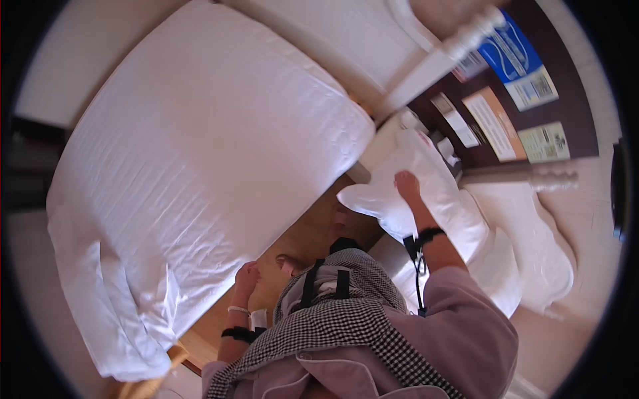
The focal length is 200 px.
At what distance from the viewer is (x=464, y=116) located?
0.600 metres

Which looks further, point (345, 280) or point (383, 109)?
point (383, 109)

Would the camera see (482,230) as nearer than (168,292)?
No

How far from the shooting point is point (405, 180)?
0.549 m

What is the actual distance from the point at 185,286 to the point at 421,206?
35.95 inches

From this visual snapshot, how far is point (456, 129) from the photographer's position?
0.683 meters

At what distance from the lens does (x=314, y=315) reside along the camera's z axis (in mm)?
250

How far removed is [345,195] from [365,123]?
0.309m

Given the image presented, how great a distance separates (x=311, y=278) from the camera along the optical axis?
1.706 ft

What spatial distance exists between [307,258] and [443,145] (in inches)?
39.75

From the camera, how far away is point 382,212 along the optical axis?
2.493ft

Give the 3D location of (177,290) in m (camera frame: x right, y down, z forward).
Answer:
(-0.590, 0.426, 0.638)

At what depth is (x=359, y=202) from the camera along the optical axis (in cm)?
81.1

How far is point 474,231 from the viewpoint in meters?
0.717

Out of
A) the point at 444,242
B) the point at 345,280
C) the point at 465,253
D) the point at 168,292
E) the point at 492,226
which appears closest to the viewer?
the point at 444,242

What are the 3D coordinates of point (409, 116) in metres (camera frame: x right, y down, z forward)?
(0.426, -0.341, 0.829)

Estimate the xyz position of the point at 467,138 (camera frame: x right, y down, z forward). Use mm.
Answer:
(635, -216, 666)

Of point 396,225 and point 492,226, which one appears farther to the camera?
point 492,226

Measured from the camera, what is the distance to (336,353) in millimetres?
176

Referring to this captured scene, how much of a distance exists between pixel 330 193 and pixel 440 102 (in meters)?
0.859

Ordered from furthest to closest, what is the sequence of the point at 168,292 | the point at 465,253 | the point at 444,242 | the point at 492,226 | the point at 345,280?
the point at 492,226 > the point at 465,253 > the point at 168,292 > the point at 345,280 > the point at 444,242

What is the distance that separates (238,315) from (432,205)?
72.9 cm

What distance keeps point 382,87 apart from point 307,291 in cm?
86.7
